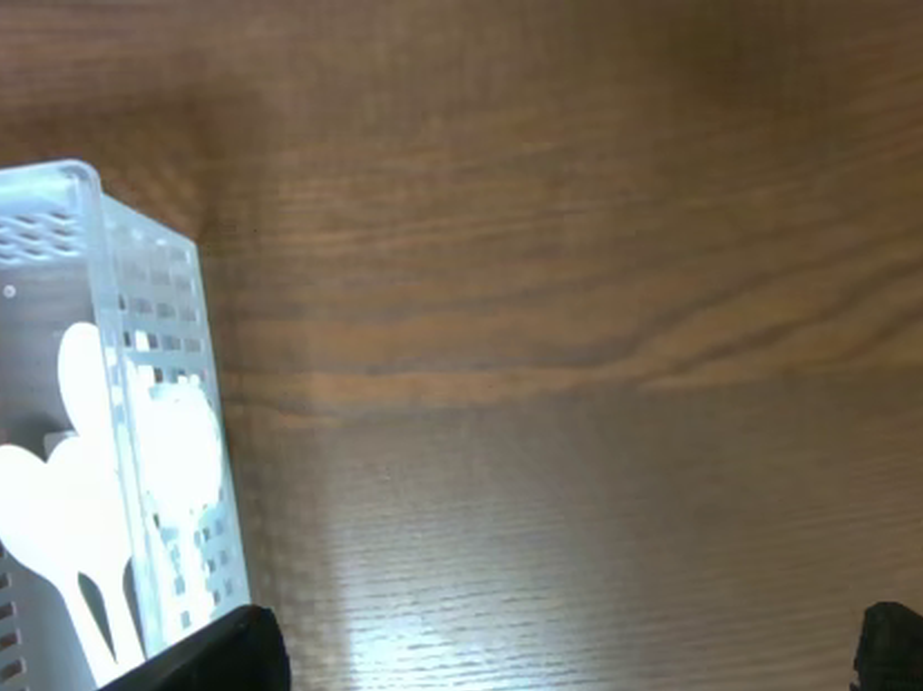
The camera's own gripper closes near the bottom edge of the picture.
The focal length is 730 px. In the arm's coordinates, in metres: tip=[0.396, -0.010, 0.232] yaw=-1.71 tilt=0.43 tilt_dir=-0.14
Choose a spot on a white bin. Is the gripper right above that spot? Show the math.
White bin: at (1, 255)
Spot straight below the gripper: (558, 473)
Error right in the image ≈ -0.245 m
Error up in the image ≈ 0.095 m
Image right, in the arm's axes = (cos(yaw), sin(yaw)) = (cos(-1.71), sin(-1.71)) = (-0.139, -0.990)
Image up, in the arm's axes = (-sin(yaw), cos(yaw)) = (0.990, -0.139)
Move = error right × image right + error up × image up = -0.245 × (-0.139, -0.990) + 0.095 × (0.990, -0.139) = (0.128, 0.229) m
Goal = tip + move = (0.396, -0.010) + (0.128, 0.229) = (0.524, 0.219) m
Length of the move = √(0.128² + 0.229²) = 0.262 m
Lined up (within 0.02 m)? 0.262 ≥ 0.02, so no
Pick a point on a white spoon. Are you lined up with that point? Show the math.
White spoon: at (96, 533)
Spot straight below the gripper: (558, 473)
Error right in the image ≈ -0.209 m
Error up in the image ≈ -0.028 m
Image right, in the arm's axes = (cos(yaw), sin(yaw)) = (cos(-1.71), sin(-1.71)) = (-0.139, -0.990)
Image up, in the arm's axes = (-sin(yaw), cos(yaw)) = (0.990, -0.139)
Move = error right × image right + error up × image up = -0.209 × (-0.139, -0.990) + (-0.028) × (0.990, -0.139) = (0.001, 0.211) m
Goal = tip + move = (0.396, -0.010) + (0.001, 0.211) = (0.397, 0.201) m
Length of the move = √(0.001² + 0.211²) = 0.211 m
Lined up (within 0.02 m)? 0.211 ≥ 0.02, so no
